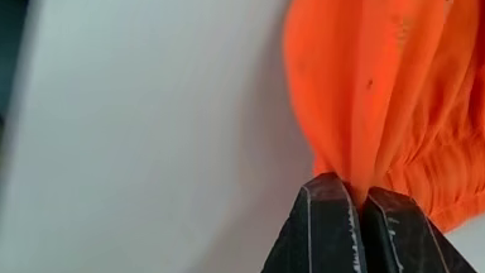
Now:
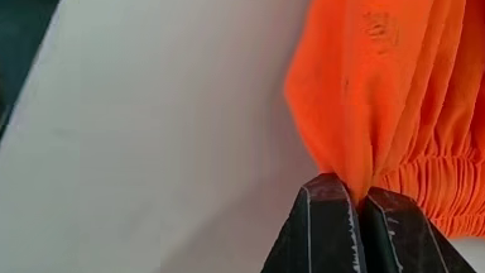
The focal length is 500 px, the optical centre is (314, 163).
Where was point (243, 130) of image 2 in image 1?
[211, 155]
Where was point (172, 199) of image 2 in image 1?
[148, 241]
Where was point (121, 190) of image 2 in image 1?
[92, 243]
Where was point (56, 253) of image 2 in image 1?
out of view
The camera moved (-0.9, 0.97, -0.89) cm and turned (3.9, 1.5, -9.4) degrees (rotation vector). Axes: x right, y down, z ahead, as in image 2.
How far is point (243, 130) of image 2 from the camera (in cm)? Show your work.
Match in image 1: (211, 155)
Lens distortion: small
Corrected for the turn = (211, 155) rotated by (-3.9, -1.5, 9.4) degrees = (197, 171)
Disparity in x = 197 - 243 = -46 px
Pixels from centre = 197 - 314 = -117 px
Depth = (focal length · move right - pixels from centre · move ahead) / disparity = (500 · (-0.9) - (-117) · (-0.89)) / (-46) = (-450 - 104.13) / (-46) = -554.13 / (-46) = 12.0 cm
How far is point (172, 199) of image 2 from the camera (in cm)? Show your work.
Match in image 1: (148, 241)
Lens distortion: small
Corrected for the turn = (148, 241) rotated by (-3.9, -1.5, 9.4) degrees = (118, 247)
Disparity in x = 118 - 172 = -54 px
Pixels from centre = 118 - 314 = -196 px
Depth = (focal length · move right - pixels from centre · move ahead) / disparity = (500 · (-0.9) - (-196) · (-0.89)) / (-54) = (-450 - 174.44) / (-54) = -624.44 / (-54) = 11.6 cm
